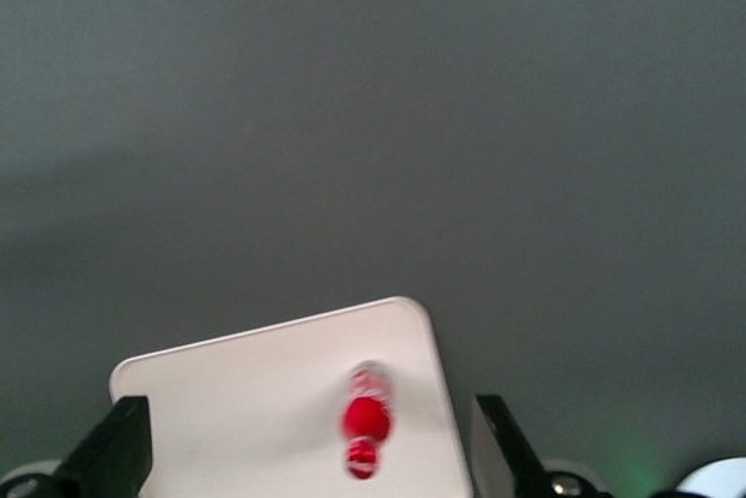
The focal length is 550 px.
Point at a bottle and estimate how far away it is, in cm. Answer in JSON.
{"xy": [364, 423], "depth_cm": 51.1}
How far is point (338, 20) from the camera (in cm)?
58.3
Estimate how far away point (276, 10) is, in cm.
58.5
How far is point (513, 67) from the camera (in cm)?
57.9
